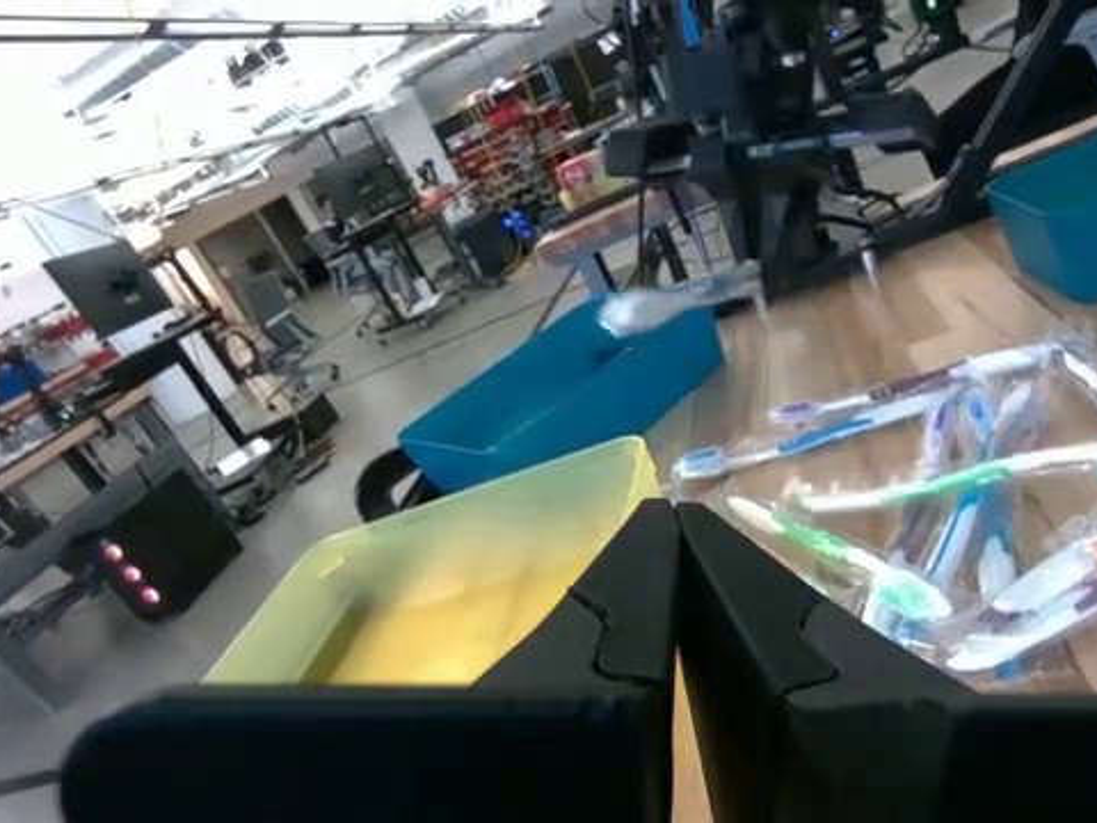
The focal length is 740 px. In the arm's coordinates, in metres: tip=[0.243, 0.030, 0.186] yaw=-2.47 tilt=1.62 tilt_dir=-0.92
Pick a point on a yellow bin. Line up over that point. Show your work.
Yellow bin: at (462, 584)
Where the gripper would land: below the picture
Gap right in the picture ≈ -0.196 m
Gap up in the picture ≈ 0.360 m
Picture right, in the arm's axes = (cos(yaw), sin(yaw)) = (cos(-2.47), sin(-2.47)) = (-0.783, -0.622)
Picture up, in the arm's axes = (-sin(yaw), cos(yaw)) = (0.622, -0.783)
Move = gap right × picture right + gap up × picture up = -0.196 × (-0.783, -0.622) + 0.360 × (0.622, -0.783) = (0.377, -0.160) m
New position = tip + move = (0.243, 0.030) + (0.377, -0.160) = (0.620, -0.130) m
Length of the move = √(0.377² + (-0.160)²) = 0.410 m
Lined up before moving (within 0.02 m)? 0.410 ≥ 0.02, so no
